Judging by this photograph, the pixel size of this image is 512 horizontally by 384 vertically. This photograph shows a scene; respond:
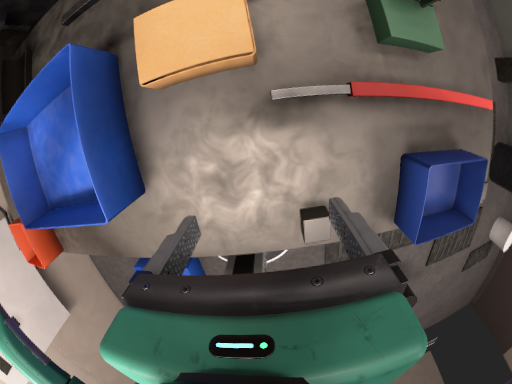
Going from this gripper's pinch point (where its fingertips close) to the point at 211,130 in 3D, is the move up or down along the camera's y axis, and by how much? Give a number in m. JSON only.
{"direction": "up", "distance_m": 0.125}

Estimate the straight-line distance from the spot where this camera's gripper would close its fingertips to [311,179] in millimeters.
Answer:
211

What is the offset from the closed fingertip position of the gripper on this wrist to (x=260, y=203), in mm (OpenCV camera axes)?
(3, 0, 206)

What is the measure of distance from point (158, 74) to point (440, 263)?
9.108ft

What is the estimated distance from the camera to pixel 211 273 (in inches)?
62.08

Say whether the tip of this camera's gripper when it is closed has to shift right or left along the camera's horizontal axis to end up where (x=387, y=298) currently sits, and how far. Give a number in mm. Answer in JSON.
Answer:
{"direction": "right", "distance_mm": 37}

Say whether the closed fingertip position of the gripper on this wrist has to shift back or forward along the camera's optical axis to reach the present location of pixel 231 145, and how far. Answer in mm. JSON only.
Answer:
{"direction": "forward", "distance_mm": 168}

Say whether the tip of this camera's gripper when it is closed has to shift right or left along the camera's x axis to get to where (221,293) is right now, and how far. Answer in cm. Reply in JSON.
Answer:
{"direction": "left", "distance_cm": 1.8}

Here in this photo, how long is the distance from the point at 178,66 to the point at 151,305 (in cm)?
28.0

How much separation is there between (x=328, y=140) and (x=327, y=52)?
0.154 metres

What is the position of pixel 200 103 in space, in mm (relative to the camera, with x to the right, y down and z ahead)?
(-93, -148, 305)

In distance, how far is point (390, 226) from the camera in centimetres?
37.8

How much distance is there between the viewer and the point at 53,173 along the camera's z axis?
0.363m

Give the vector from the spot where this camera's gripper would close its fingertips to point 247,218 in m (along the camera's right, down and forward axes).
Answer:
(-0.021, 0.029, 0.219)

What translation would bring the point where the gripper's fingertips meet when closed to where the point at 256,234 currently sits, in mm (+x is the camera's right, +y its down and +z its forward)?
(-4, 63, 232)

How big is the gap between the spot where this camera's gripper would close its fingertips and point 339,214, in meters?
0.063

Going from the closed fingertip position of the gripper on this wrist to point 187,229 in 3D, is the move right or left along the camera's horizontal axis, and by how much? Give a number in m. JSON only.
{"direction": "left", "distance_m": 0.057}

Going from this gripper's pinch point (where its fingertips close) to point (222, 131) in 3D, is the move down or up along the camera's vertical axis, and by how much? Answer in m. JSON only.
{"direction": "up", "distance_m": 0.122}

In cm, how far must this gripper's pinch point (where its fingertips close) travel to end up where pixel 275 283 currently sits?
9.6

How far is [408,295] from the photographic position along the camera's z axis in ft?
3.538
